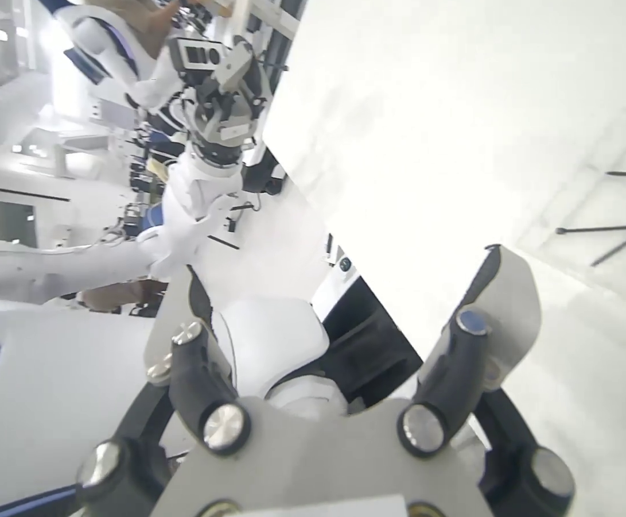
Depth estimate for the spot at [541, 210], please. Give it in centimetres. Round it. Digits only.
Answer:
17
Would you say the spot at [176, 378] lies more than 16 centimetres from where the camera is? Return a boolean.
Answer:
False
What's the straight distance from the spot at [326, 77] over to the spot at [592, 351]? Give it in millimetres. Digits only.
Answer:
537
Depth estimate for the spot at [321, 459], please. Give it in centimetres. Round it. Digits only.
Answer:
6
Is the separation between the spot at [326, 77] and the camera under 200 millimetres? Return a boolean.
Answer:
False
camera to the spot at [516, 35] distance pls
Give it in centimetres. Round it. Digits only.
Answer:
20
